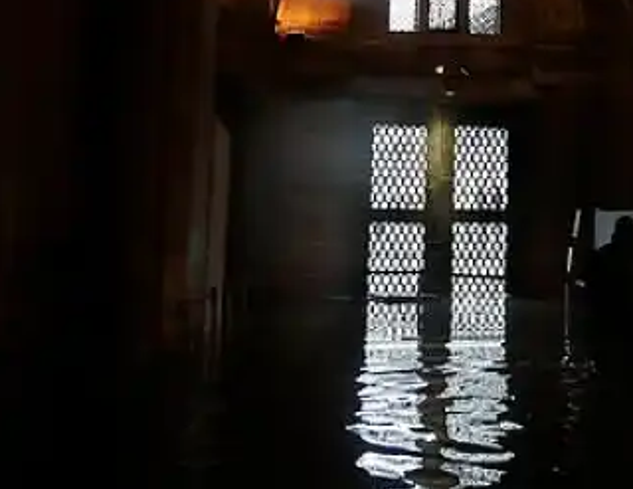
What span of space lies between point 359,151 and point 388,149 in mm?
690

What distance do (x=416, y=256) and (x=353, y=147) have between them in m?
2.41

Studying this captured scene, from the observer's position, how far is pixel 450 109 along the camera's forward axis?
69.4 feet

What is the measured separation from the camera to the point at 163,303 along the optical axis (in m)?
9.87

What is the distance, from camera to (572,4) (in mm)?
20193

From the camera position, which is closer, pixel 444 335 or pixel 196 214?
pixel 196 214

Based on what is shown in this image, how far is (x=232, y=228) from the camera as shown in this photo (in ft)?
66.9

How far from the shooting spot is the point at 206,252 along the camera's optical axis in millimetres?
12693

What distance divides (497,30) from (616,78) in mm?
2898

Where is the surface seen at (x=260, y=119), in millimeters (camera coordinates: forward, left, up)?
(21010, 1019, 2305)

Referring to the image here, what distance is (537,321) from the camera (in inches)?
618

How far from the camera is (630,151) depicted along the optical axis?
18848 millimetres

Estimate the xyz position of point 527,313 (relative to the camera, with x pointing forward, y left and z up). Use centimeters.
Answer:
(1741, -327, -108)

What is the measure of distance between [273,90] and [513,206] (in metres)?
5.00

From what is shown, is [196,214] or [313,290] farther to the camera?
[313,290]

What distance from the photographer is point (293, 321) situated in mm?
15840

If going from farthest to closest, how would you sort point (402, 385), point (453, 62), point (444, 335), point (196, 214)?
point (453, 62)
point (444, 335)
point (196, 214)
point (402, 385)

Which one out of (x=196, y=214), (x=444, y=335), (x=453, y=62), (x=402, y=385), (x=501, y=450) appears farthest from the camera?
(x=453, y=62)

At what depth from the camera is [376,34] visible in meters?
21.3

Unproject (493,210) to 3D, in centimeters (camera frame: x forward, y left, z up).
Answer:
(2154, -340, 64)

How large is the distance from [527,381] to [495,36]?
42.2 feet

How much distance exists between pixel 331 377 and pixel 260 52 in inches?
453
